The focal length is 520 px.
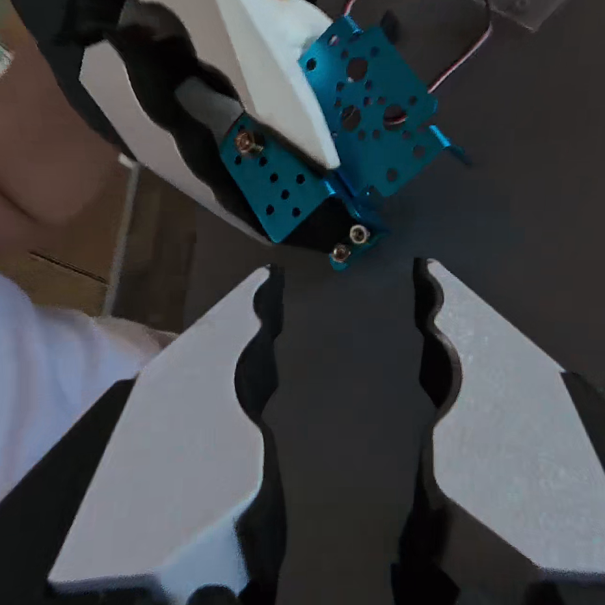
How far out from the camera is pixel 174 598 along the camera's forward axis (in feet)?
0.214

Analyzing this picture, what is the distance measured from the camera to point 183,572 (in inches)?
2.58

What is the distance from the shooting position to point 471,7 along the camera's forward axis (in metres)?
0.204

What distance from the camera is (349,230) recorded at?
170 millimetres

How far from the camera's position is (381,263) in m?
0.187

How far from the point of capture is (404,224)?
0.186 meters

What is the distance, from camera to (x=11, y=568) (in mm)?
67
